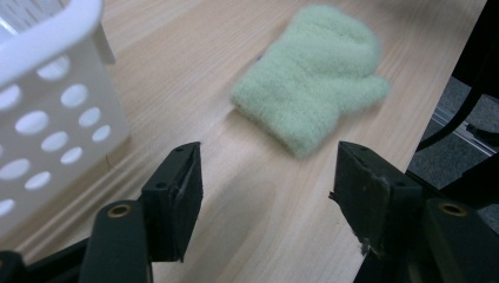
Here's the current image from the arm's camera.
Which is the more distant of the white perforated basket and the plain pale-green fuzzy mitten? the plain pale-green fuzzy mitten
200 mm: is the plain pale-green fuzzy mitten wider than that? no
